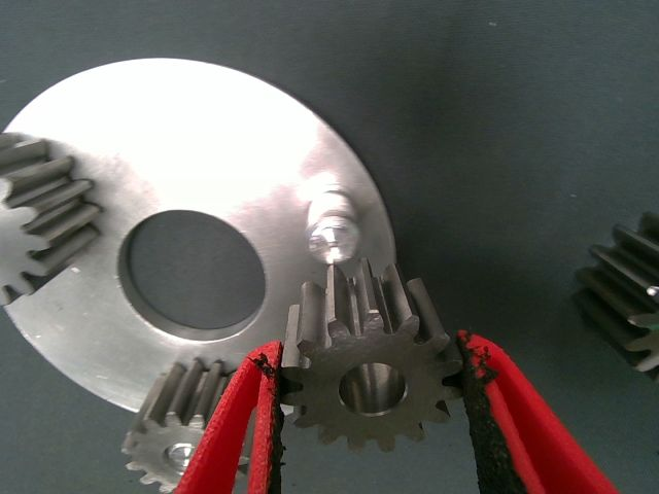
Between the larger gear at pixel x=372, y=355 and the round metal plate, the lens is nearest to the larger gear.
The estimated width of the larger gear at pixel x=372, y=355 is 3.8 cm.
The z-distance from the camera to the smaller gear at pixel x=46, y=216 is 10.3 cm.
